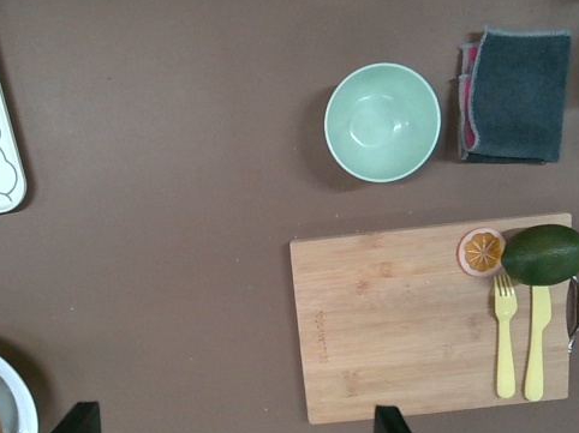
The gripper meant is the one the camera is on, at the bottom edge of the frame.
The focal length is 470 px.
Prompt: Can you tell how far the cutting board at x=398, y=326 is from the camera?
Response: Its depth is about 562 mm.

Prompt: For a student exercise: find the displacement, in the gripper frame, from the fingertips to the green bowl at x=382, y=114.
Response: The fingertips need to go 137 mm right, 166 mm up and 371 mm forward.

Prompt: In which lateral direction, left or right, does the cutting board at x=398, y=326 sit relative to the gripper?
Response: Right, as far as I can tell.

